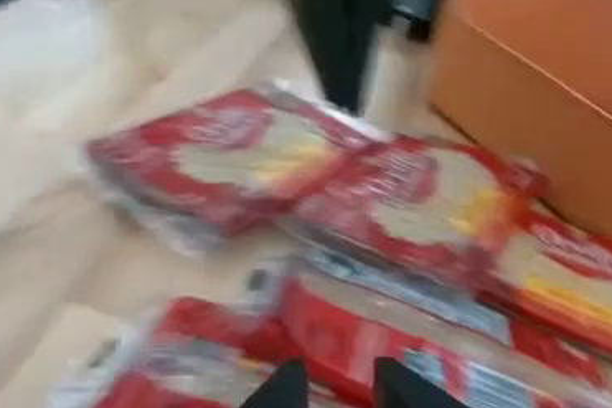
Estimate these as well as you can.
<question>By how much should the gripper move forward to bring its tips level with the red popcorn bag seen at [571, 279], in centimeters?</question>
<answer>18 centimeters forward.</answer>
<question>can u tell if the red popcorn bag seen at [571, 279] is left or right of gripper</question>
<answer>Right, as far as I can tell.</answer>
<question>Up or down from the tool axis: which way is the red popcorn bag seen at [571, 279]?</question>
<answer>You'd move down.</answer>
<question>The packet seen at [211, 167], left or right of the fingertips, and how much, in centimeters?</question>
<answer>It comes to 6 centimeters left.</answer>
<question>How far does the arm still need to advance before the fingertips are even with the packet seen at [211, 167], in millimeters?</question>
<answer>Approx. 199 millimeters.</answer>
